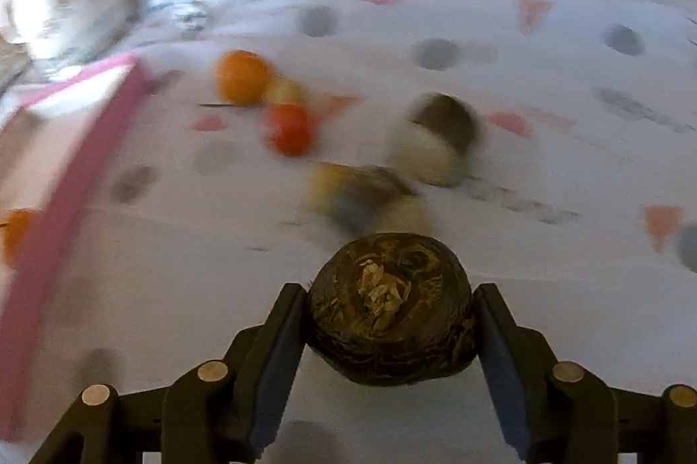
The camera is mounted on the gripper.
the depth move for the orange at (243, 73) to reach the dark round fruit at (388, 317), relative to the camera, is closer
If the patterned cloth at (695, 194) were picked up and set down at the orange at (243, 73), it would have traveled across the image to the left.
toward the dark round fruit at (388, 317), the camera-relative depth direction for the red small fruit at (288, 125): closer
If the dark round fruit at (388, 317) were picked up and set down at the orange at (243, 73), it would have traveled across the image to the left.
